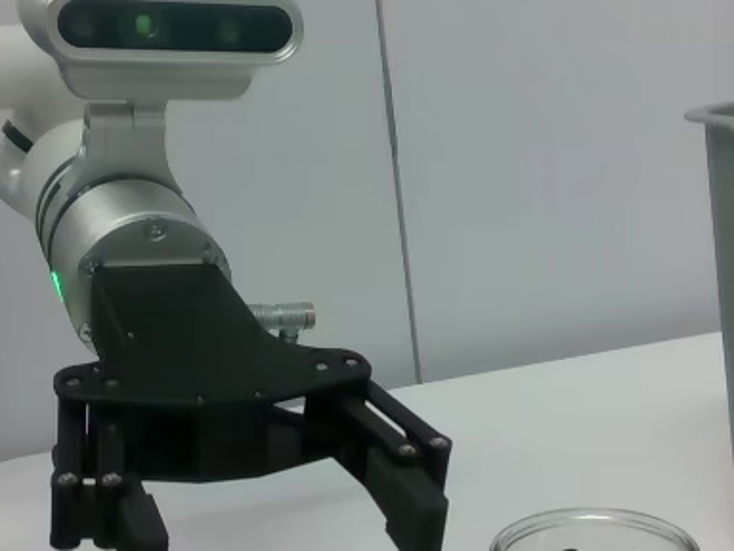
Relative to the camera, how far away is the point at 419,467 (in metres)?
0.357

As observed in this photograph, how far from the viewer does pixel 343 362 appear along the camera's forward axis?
380 millimetres

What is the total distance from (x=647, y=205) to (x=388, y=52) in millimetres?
229

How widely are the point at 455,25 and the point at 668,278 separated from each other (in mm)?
254

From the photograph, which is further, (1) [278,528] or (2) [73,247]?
(1) [278,528]

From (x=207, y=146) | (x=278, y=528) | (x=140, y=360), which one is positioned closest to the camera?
(x=140, y=360)

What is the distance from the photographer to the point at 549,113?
85.5cm

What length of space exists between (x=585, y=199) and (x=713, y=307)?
13.3cm

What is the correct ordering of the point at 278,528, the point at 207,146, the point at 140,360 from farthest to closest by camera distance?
the point at 207,146, the point at 278,528, the point at 140,360

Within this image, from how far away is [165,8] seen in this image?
1.304 feet

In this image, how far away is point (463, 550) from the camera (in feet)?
1.848

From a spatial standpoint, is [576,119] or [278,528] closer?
[278,528]

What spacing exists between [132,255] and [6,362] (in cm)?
41.8

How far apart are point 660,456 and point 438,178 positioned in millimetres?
286

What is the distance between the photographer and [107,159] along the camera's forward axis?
458 millimetres

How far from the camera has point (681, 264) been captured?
898 millimetres

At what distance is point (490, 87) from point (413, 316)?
0.585ft

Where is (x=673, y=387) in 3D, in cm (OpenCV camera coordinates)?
(19.4, 7.1, 75.4)

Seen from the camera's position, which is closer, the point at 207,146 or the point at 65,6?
the point at 65,6

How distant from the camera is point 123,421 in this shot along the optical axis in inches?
13.52

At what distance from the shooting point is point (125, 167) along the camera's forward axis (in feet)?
1.516

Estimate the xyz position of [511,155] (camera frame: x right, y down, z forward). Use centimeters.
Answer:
(10.5, -8.8, 85.7)

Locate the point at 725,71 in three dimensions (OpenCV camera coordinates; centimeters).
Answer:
(26.0, -14.9, 87.0)
